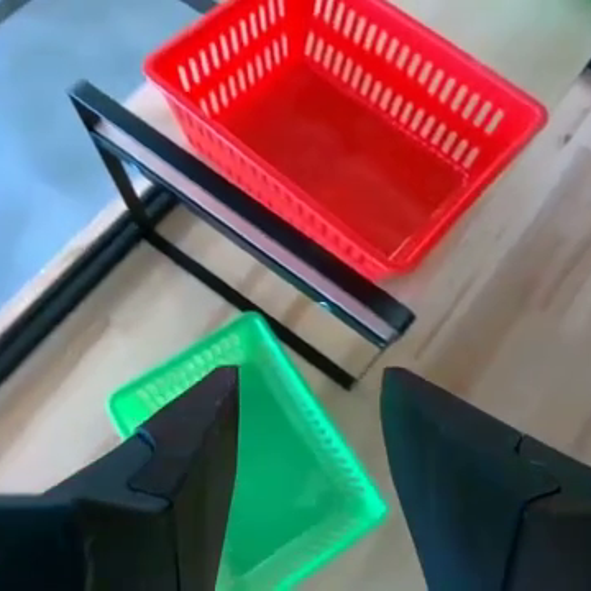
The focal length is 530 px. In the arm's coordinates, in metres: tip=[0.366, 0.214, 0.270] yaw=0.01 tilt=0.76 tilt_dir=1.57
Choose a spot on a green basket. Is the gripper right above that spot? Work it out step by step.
Green basket: at (268, 452)
Where the gripper would land: (284, 491)
Gap right in the image ≈ -0.012 m
Gap up in the image ≈ 0.026 m
Image right, in the arm's axes = (cos(yaw), sin(yaw)) = (cos(0.01), sin(0.01)) = (1.000, 0.010)
Image up, in the arm's axes = (-sin(yaw), cos(yaw)) = (-0.010, 1.000)
Move = gap right × image right + gap up × image up = -0.012 × (1.000, 0.010) + 0.026 × (-0.010, 1.000) = (-0.012, 0.026) m
Goal = tip + move = (0.366, 0.214) + (-0.012, 0.026) = (0.354, 0.240) m
Distance to move = √((-0.012)² + 0.026²) = 0.029 m
Lined up (within 0.02 m)? 0.029 ≥ 0.02, so no
